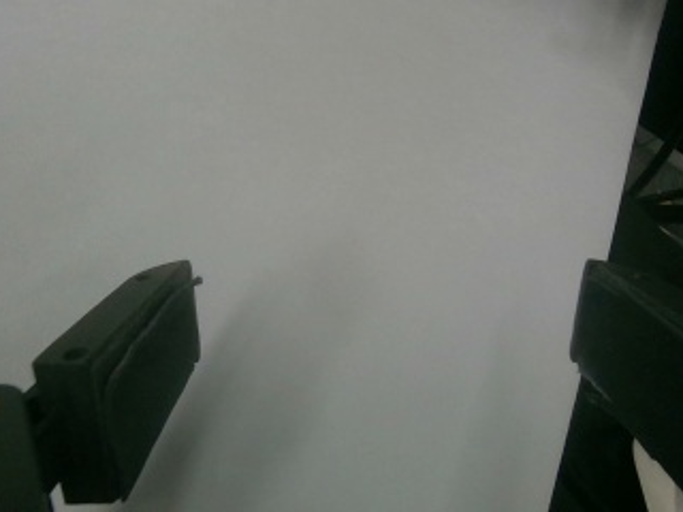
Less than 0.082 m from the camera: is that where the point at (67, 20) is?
no

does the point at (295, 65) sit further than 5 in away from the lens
yes

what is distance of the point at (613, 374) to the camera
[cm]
8.4 cm

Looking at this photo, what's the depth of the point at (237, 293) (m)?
0.143 m

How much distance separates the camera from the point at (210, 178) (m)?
0.158 m

